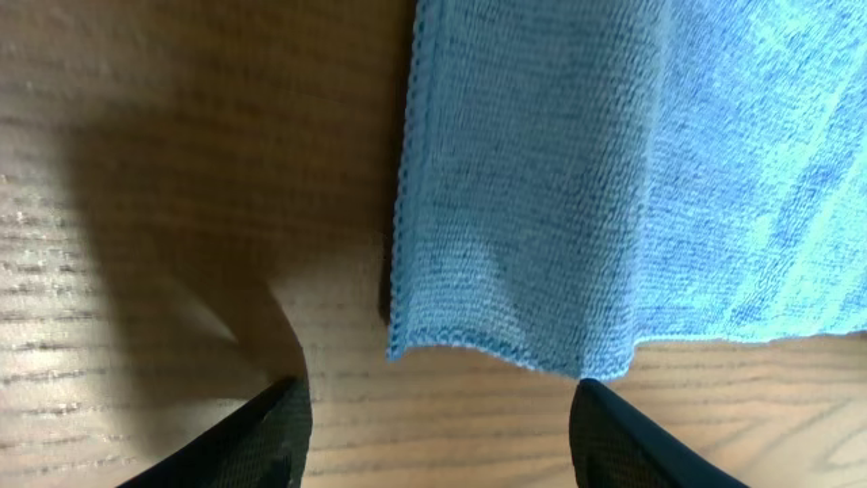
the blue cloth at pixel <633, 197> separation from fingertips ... 0.060 meters
